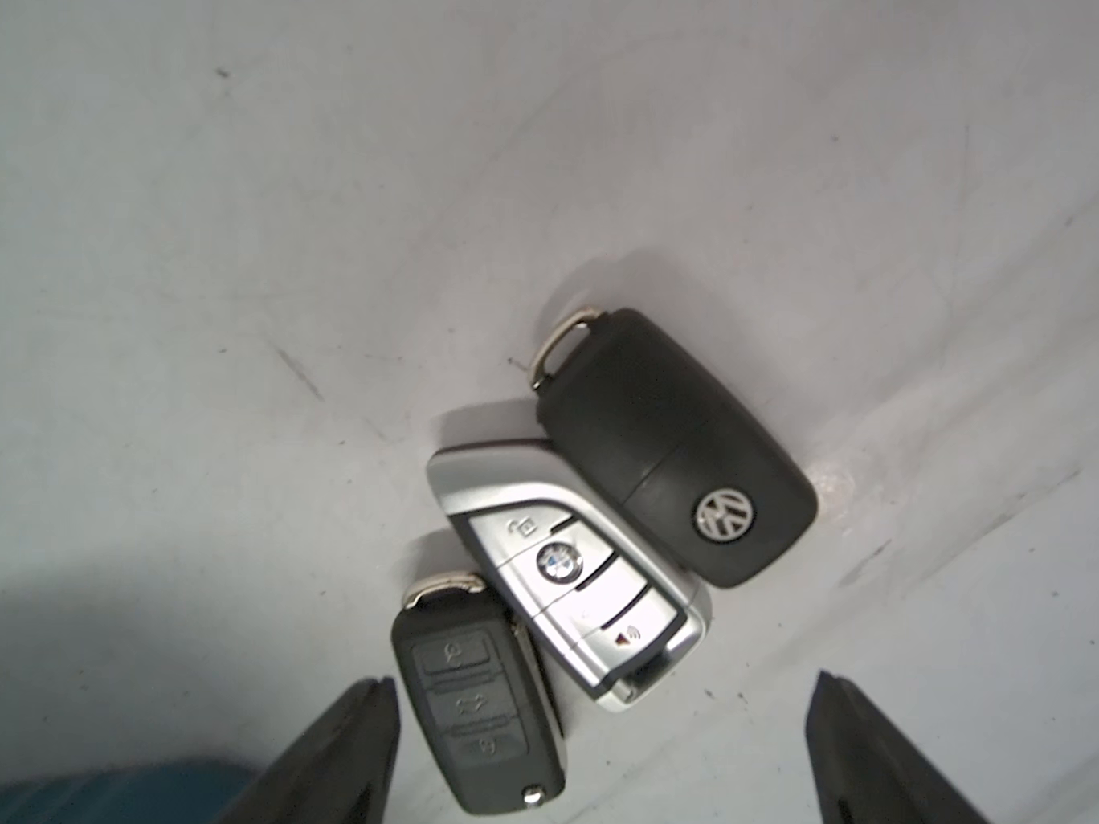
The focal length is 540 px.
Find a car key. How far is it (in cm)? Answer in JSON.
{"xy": [465, 654], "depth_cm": 13.1}
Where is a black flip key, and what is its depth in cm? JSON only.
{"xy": [658, 436], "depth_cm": 11.2}
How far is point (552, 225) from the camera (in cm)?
11.5
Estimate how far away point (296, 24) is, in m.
0.106
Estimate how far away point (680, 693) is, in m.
0.152
